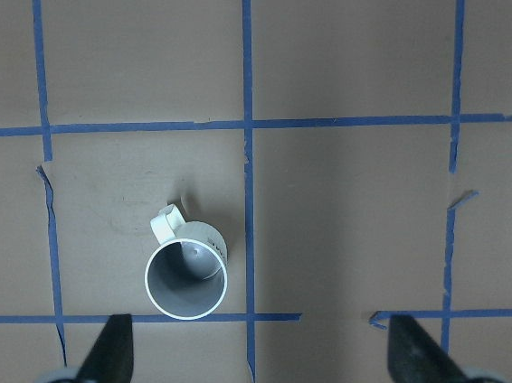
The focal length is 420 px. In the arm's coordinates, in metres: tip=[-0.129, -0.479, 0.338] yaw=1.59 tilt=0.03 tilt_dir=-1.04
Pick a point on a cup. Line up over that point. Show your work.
Cup: at (184, 275)
Spot straight below the gripper: (243, 188)
Error right in the picture ~ -0.071 m
Error up in the picture ~ -0.105 m
Picture right, in the arm's axes = (cos(yaw), sin(yaw)) = (cos(1.59), sin(1.59)) = (-0.019, 1.000)
Picture up, in the arm's axes = (-sin(yaw), cos(yaw)) = (-1.000, -0.019)
Move = error right * picture right + error up * picture up = -0.071 * (-0.019, 1.000) + (-0.105) * (-1.000, -0.019) = (0.106, -0.069) m
Target = tip + move = (-0.129, -0.479) + (0.106, -0.069) = (-0.023, -0.548) m
Distance to move = sqrt(0.106**2 + (-0.069)**2) = 0.126 m
Already lined up (within 0.02 m)? 0.126 >= 0.02, so no
